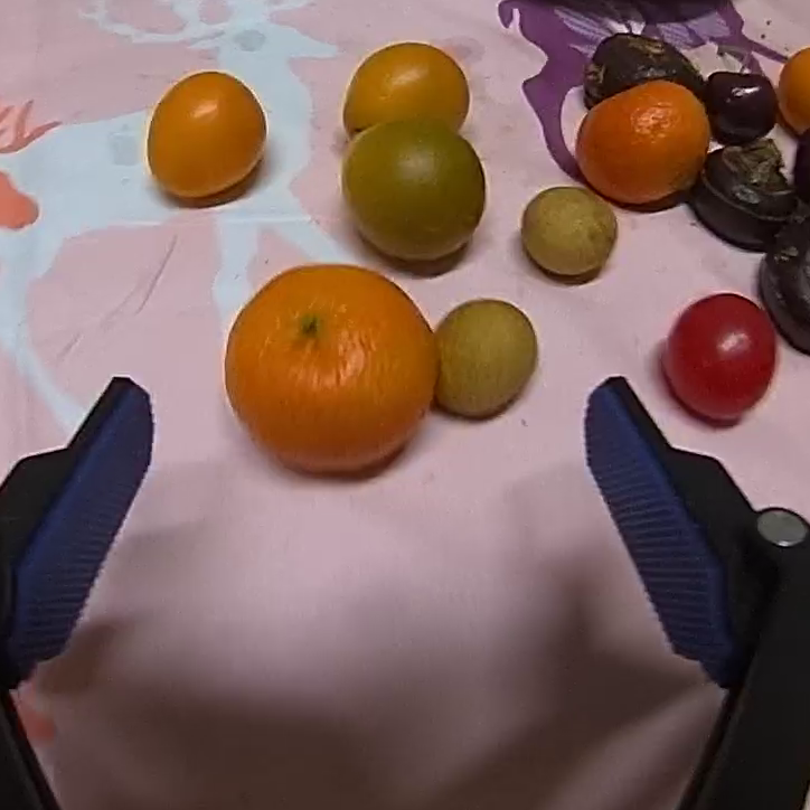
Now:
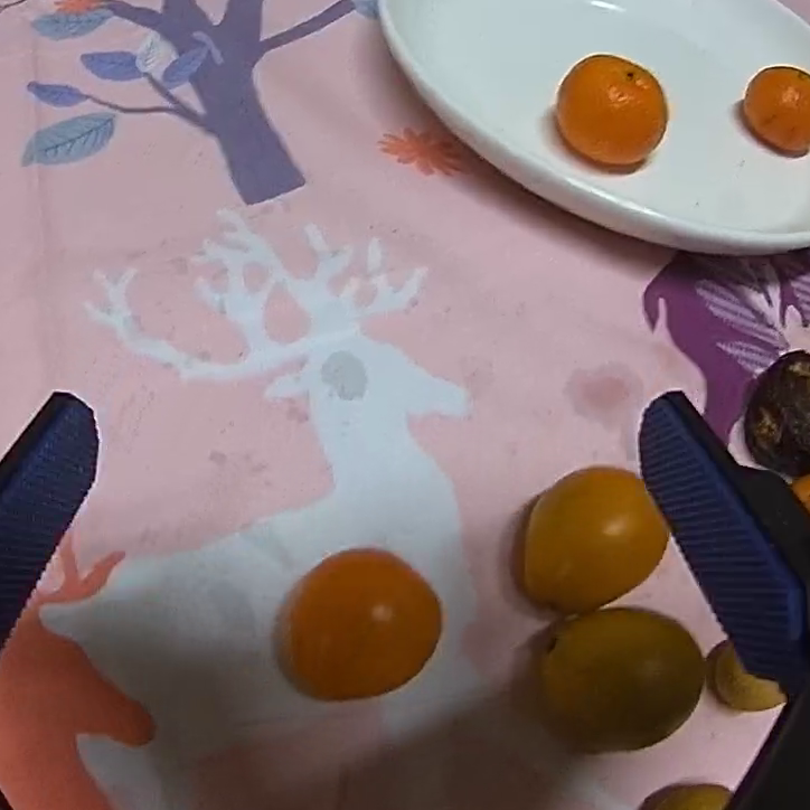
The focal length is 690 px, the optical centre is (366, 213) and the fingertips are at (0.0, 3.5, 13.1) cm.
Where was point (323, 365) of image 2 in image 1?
[235, 34]
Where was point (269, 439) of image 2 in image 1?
[182, 67]
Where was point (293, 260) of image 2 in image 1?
out of view
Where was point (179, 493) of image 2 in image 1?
[110, 94]
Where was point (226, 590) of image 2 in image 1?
[126, 139]
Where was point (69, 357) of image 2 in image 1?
[57, 34]
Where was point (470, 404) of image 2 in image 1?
[339, 53]
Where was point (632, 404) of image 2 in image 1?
[472, 59]
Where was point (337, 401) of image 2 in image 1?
[239, 50]
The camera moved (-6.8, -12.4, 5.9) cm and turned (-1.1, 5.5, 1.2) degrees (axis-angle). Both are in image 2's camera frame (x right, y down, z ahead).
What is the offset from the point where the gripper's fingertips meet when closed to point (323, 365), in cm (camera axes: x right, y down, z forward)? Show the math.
Match in image 1: (235, 34)
Lens distortion: small
With the camera's turn undone = (235, 34) rotated by (1.1, -5.5, -1.2) degrees = (160, 19)
Shift in y = 19 − 365 = -346 px
Pixels from centre = 19 − 213 = -194 px
Depth = (focal length × move down − pixels from centre × move ahead) ÷ shift = (690 × (-12.4) − (-194) × 5.9) ÷ (-346) = (-8556 − (-1144.6)) ÷ (-346) = -7411.4 ÷ (-346) = 21.4 cm
Right of the camera = (x − centre x) × depth ÷ focal length = (323 − 366) × 21.4 ÷ 690 = -1.3 cm
Down from the camera = (y − centre y) × depth ÷ focal length = (365 − 213) × 21.4 ÷ 690 = 4.7 cm
Offset = (right, down, depth) − fingertips = (-1.3, 4.7, 21.4) − (0.0, 3.5, 13.1) = (-1.3, 1.2, 8.3) cm
Would closing now pinch that exact spot? no
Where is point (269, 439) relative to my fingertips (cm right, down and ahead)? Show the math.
Match in image 1: (182, 67)
Lens distortion: small
With the camera's turn undone = (182, 67) rotated by (1.1, -5.5, -1.2) degrees = (105, 53)
Shift in y = 53 − 439 = -386 px
Pixels from centre = 53 − 213 = -160 px
Depth = (focal length × move down − pixels from centre × move ahead) ÷ shift = (690 × (-12.4) − (-160) × 5.9) ÷ (-386) = (-8556 − (-944)) ÷ (-386) = -7612 ÷ (-386) = 19.7 cm
Right of the camera ≈ -2.9 cm
Down from the camera ≈ 6.7 cm
Offset = (right, down, depth) − fingertips = (-2.9, 6.7, 19.7) − (0.0, 3.5, 13.1) = (-2.9, 3.2, 6.6) cm
Would closing now pinch that exact spot? no
